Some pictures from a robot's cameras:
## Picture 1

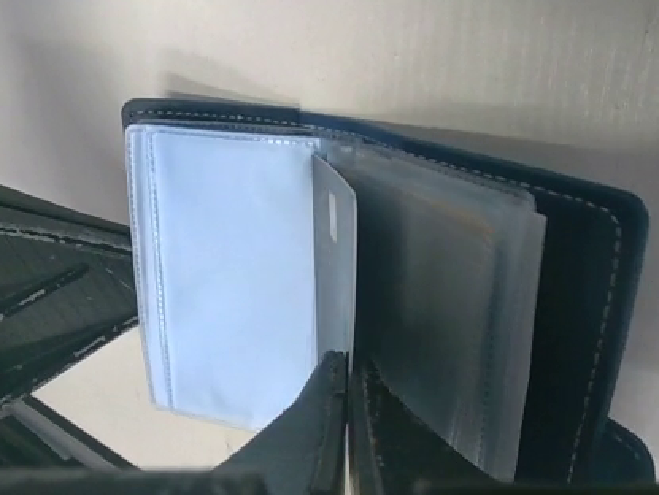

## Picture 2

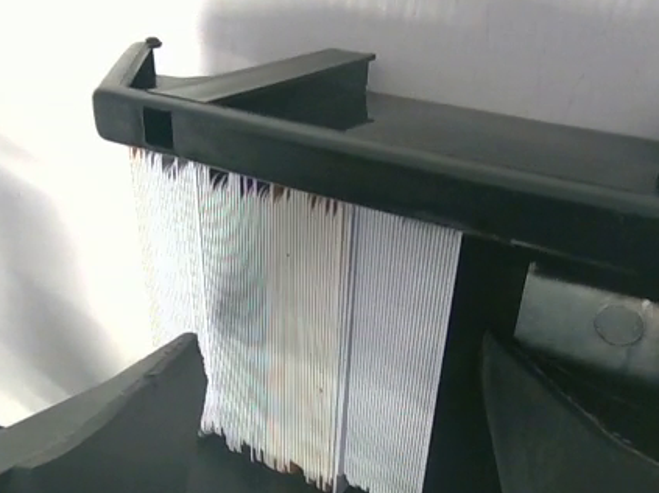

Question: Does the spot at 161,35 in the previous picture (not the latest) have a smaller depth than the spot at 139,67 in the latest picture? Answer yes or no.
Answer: No

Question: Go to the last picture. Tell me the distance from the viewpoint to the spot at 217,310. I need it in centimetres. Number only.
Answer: 15.0

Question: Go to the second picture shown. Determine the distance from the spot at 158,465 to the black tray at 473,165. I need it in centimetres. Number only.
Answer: 7.6

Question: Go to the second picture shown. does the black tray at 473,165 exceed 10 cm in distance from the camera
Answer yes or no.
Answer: No

